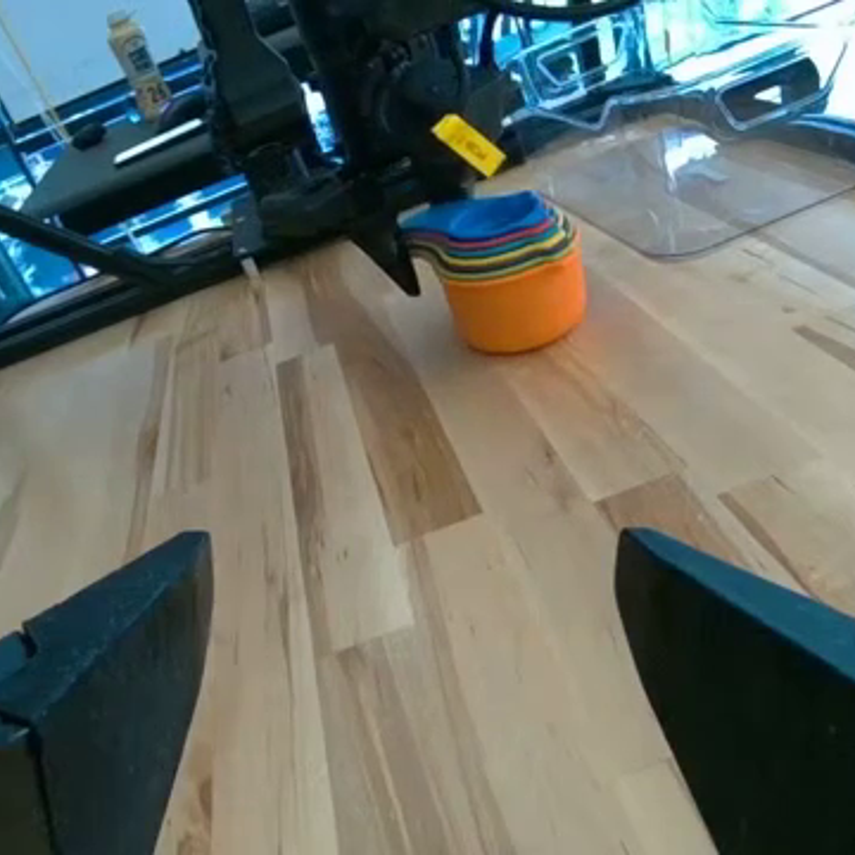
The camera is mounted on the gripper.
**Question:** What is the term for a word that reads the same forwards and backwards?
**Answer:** A palindrome

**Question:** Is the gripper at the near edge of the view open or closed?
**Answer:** The gripper is open.

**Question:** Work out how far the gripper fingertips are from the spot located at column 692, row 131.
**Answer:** 43.2 cm

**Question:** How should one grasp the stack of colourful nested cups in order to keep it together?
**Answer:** Gently around the outermost cup, kept upright

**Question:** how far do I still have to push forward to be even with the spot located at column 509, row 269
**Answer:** 32.9 cm

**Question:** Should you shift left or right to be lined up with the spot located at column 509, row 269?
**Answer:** right

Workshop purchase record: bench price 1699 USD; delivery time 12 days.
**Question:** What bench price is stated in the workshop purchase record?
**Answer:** 1699 USD

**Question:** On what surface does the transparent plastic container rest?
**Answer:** The transparent plastic container rests on the wooden surface.

